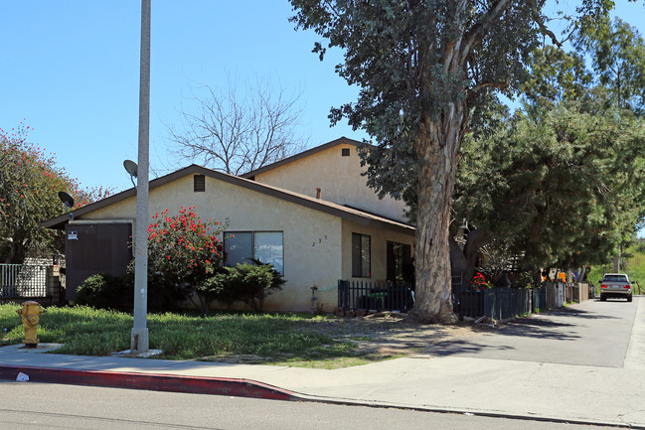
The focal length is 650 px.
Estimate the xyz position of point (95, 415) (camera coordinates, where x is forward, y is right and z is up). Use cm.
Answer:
(746, -258, -229)

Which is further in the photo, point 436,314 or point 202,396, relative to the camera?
point 436,314

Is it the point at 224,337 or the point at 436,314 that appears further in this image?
the point at 436,314

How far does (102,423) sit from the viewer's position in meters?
7.03

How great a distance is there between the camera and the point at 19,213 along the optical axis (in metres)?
26.9

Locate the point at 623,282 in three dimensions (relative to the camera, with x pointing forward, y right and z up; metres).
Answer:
(46.34, 21.34, -4.79)

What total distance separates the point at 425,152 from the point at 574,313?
1414 cm

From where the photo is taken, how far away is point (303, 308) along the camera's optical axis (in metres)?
21.0

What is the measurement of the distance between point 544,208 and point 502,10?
24.4ft

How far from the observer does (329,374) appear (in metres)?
10.0

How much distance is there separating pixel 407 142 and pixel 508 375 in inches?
327

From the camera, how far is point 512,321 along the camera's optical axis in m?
20.8

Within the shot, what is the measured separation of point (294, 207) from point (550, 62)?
974cm

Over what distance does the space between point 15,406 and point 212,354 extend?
4264 millimetres

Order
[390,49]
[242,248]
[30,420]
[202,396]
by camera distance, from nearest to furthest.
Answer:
[30,420]
[202,396]
[390,49]
[242,248]

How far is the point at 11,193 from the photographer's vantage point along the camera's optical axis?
2686 centimetres

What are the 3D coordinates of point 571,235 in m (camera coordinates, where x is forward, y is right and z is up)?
(22.78, 8.69, -0.73)

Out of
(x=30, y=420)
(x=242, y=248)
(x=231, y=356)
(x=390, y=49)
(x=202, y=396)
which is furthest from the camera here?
(x=242, y=248)

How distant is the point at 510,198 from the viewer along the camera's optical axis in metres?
21.4

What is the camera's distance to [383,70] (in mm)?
17672

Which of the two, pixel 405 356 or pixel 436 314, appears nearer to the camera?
pixel 405 356

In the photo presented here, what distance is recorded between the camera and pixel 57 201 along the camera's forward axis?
93.9 ft

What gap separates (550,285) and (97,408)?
26.6 m
